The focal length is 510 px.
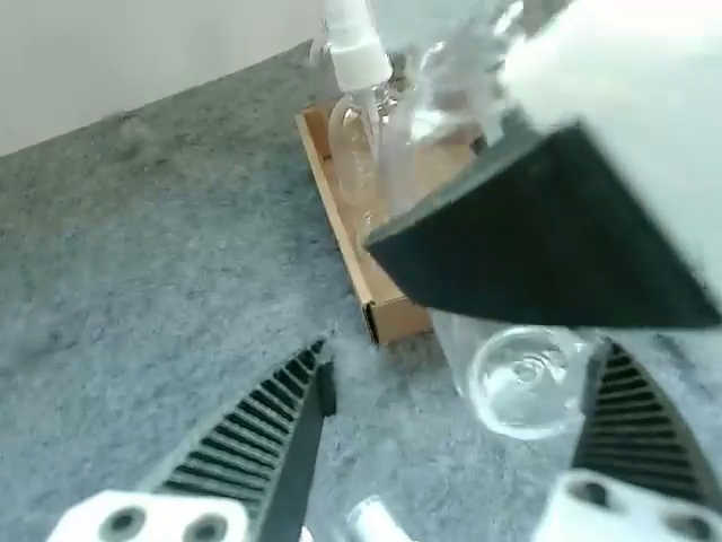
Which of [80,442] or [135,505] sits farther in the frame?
[80,442]

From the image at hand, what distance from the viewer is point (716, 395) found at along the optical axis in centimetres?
21.8

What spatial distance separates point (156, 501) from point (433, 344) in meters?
0.186

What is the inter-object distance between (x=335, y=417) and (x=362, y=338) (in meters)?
0.041

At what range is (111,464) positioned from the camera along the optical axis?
0.238 metres

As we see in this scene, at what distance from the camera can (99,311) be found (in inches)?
11.36

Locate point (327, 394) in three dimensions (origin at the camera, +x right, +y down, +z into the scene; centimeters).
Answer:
(-0.8, 3.0, 12.2)

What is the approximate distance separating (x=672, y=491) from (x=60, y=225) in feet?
1.171

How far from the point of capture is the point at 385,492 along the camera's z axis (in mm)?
216

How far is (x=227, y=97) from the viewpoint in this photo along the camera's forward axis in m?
0.383

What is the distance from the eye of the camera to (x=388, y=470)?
220 mm

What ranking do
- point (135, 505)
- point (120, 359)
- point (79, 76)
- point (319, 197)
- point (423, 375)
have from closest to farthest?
1. point (135, 505)
2. point (423, 375)
3. point (120, 359)
4. point (319, 197)
5. point (79, 76)

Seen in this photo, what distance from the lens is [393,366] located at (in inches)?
9.69

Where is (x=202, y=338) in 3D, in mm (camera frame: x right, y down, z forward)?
(-84, 36, 269)

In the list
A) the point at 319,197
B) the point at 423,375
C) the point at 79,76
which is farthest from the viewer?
the point at 79,76

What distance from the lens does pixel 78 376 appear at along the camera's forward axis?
26.7cm

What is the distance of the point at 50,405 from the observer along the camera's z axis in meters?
0.260

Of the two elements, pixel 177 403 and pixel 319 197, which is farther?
pixel 319 197

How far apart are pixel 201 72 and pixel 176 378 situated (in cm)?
26.0

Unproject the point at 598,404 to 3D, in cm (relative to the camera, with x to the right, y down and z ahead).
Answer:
(4.5, 2.6, 9.7)

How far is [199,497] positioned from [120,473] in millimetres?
185

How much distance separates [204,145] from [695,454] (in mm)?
340

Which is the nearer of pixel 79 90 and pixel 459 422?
pixel 459 422
